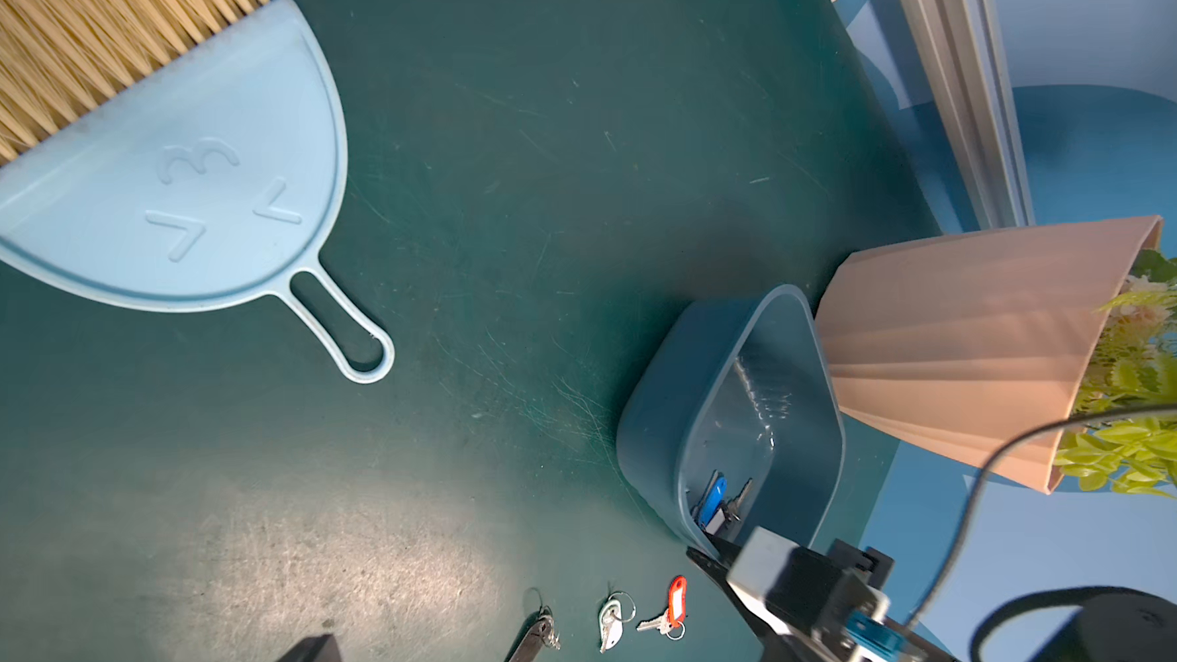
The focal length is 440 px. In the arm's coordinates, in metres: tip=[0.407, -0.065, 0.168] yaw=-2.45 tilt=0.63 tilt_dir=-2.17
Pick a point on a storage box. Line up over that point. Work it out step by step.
Storage box: pixel (652, 408)
Spot straight below the gripper: (368, 413)
Error right in the picture: about 0.160 m
Error up in the picture: about -0.022 m
Picture right, in the arm's axes = (cos(yaw), sin(yaw)) = (cos(-2.45), sin(-2.45)) = (-0.770, -0.638)
Picture up, in the arm's axes = (-sin(yaw), cos(yaw)) = (0.638, -0.770)
Move = error right * picture right + error up * picture up = 0.160 * (-0.770, -0.638) + (-0.022) * (0.638, -0.770) = (-0.137, -0.085) m
Goal = tip + move = (0.407, -0.065) + (-0.137, -0.085) = (0.270, -0.150) m
Length of the move = sqrt((-0.137)^2 + (-0.085)^2) = 0.161 m
Lined up before the move (within 0.02 m)? 0.161 >= 0.02, so no
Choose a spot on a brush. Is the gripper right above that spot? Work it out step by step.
Brush: pixel (26, 51)
Spot straight below the gripper: (368, 413)
Error right in the picture: about -0.081 m
Error up in the picture: about 0.124 m
Picture right, in the arm's axes = (cos(yaw), sin(yaw)) = (cos(-2.45), sin(-2.45)) = (-0.770, -0.638)
Picture up, in the arm's axes = (-sin(yaw), cos(yaw)) = (0.638, -0.770)
Move = error right * picture right + error up * picture up = -0.081 * (-0.770, -0.638) + 0.124 * (0.638, -0.770) = (0.141, -0.044) m
Goal = tip + move = (0.407, -0.065) + (0.141, -0.044) = (0.548, -0.109) m
Length of the move = sqrt(0.141^2 + (-0.044)^2) = 0.148 m
Lined up (within 0.02 m)? 0.148 >= 0.02, so no
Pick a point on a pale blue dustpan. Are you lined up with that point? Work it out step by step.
Pale blue dustpan: pixel (163, 201)
Spot straight below the gripper: (368, 413)
Error right in the picture: about -0.059 m
Error up in the picture: about 0.088 m
Picture right, in the arm's axes = (cos(yaw), sin(yaw)) = (cos(-2.45), sin(-2.45)) = (-0.770, -0.638)
Picture up, in the arm's axes = (-sin(yaw), cos(yaw)) = (0.638, -0.770)
Move = error right * picture right + error up * picture up = -0.059 * (-0.770, -0.638) + 0.088 * (0.638, -0.770) = (0.102, -0.030) m
Goal = tip + move = (0.407, -0.065) + (0.102, -0.030) = (0.509, -0.095) m
Length of the move = sqrt(0.102^2 + (-0.030)^2) = 0.106 m
Lined up (within 0.02 m)? 0.106 >= 0.02, so no
